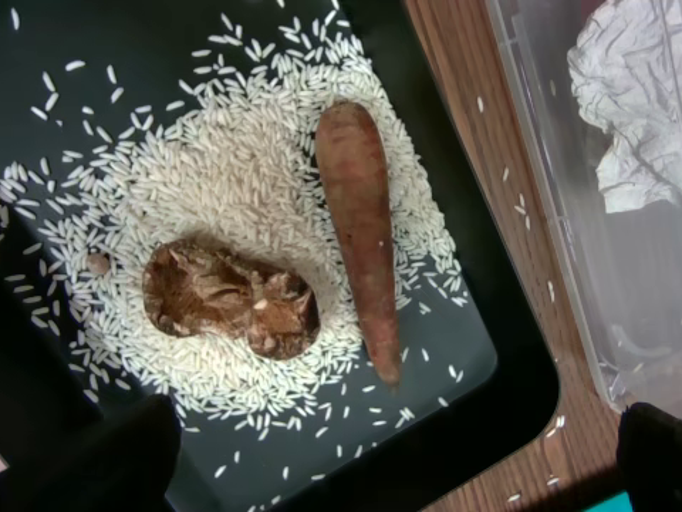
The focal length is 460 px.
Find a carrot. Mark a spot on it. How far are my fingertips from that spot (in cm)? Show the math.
Where the fingertips would meet: at (395, 421), depth ≈ 9.5 cm
Carrot: at (350, 148), depth ≈ 17.3 cm
Forward = object depth - fingertip depth = 17.3 - 9.5 = 7.8 cm
Right of the fingertips ≈ -1.8 cm
Down from the fingertips ≈ -7.4 cm
Total distance = √(forward² + right² + down²) = √(7.8² + (-1.8)² + (-7.4)²) = 10.9 cm
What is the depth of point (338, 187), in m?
0.177
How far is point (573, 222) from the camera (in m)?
0.227
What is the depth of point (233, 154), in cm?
18.4
